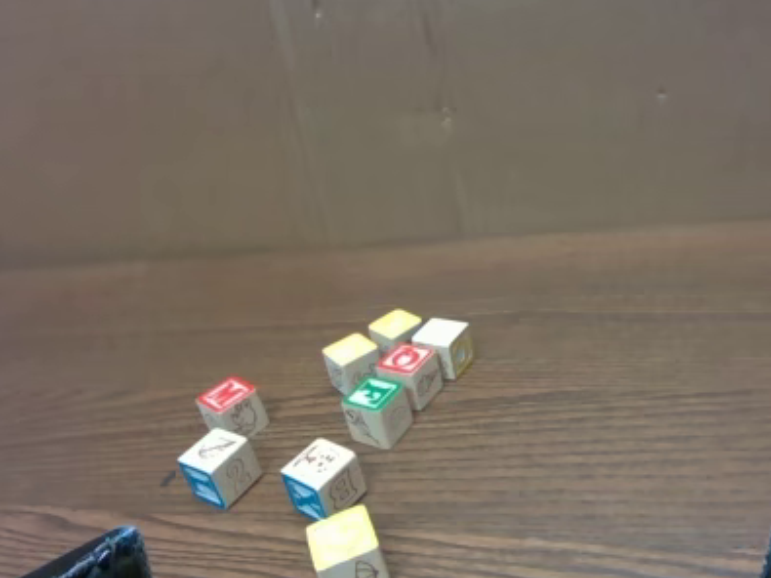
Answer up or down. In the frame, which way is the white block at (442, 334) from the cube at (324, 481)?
up
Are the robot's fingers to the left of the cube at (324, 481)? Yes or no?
no
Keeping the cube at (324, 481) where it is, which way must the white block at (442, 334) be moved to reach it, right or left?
left
